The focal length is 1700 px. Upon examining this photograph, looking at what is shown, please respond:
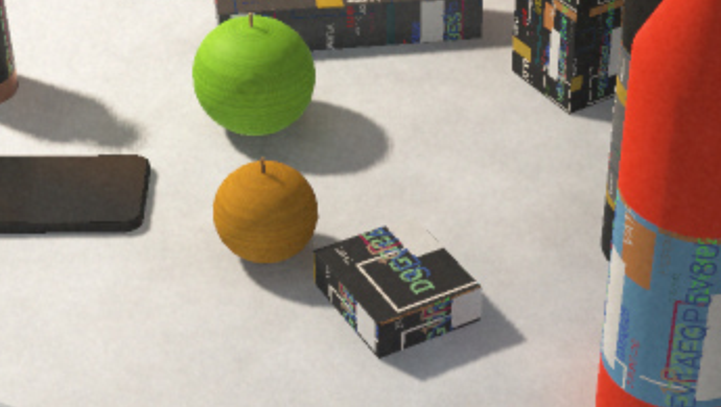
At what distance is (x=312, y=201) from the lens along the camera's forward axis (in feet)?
3.397

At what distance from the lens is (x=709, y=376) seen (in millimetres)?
871

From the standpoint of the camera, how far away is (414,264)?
1.009m

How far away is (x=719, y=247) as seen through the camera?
2.689 ft

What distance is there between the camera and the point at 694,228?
81.5 centimetres

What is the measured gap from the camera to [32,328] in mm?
1008

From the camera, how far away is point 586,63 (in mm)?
1165

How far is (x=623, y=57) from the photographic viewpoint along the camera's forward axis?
0.971 metres

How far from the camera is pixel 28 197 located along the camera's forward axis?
3.600ft
